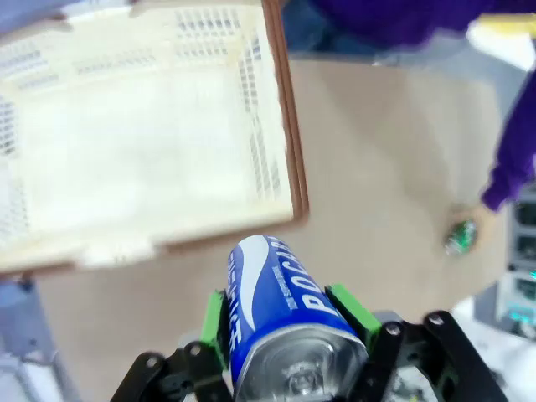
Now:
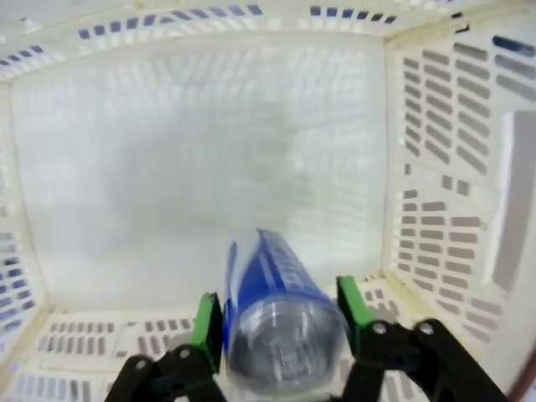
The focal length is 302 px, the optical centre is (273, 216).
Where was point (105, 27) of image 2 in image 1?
[90, 68]
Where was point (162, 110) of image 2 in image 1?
[113, 113]
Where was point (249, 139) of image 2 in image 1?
[157, 124]
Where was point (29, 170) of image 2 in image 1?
[37, 148]
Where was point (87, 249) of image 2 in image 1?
[67, 194]
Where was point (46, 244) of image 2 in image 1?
[42, 194]
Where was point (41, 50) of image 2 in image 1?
[56, 78]
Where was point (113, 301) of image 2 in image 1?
[80, 229]
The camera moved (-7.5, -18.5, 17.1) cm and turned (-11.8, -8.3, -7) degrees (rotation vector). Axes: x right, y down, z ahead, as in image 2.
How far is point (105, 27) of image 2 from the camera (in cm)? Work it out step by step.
In image 1: (90, 68)
Lens distortion: too large to triangulate
Depth by eye ~ 14.0 cm
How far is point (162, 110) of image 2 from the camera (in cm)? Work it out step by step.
In image 1: (113, 113)
Lens distortion: too large to triangulate
Depth by eye ~ 22.1 cm
